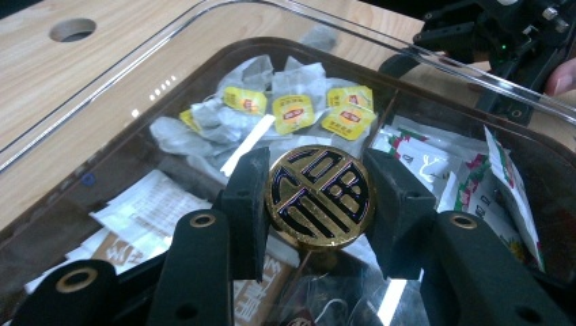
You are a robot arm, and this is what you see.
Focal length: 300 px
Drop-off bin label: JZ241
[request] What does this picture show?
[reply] A black gripper holds a round gold-and-black disc above a divided tray of sachets and small packets on a wooden table.
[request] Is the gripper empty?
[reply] No, there is something held between its jaws.
[request] camera to the surface at 114,34 distance pls
Tell me briefly.
[reply] It's 33.5 cm away.
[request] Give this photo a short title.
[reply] Gripper holding a disc over packets
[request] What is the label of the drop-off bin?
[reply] The drop-off bin label is JZ241.
